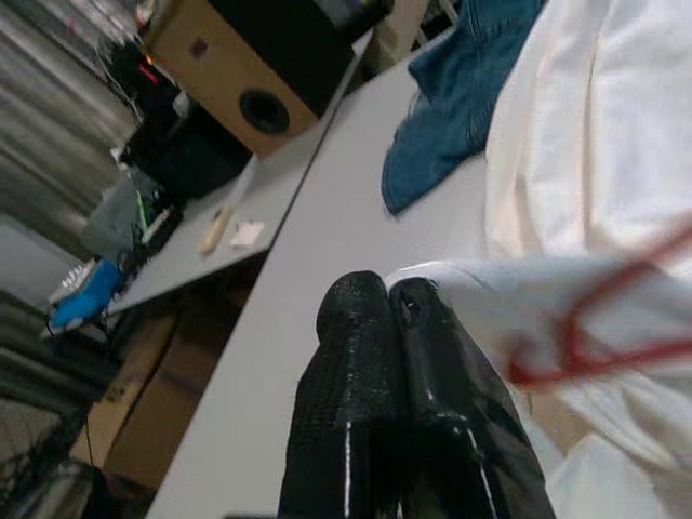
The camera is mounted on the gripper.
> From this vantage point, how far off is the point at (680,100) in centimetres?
Roughly 21.3 cm from the viewpoint.
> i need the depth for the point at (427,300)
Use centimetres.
Somewhere near 8.1 cm.
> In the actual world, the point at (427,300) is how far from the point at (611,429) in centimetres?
Roughly 14.7 cm.
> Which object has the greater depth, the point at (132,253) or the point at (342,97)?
That would be the point at (132,253).
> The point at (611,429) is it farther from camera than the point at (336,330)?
yes
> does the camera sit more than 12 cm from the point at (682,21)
yes
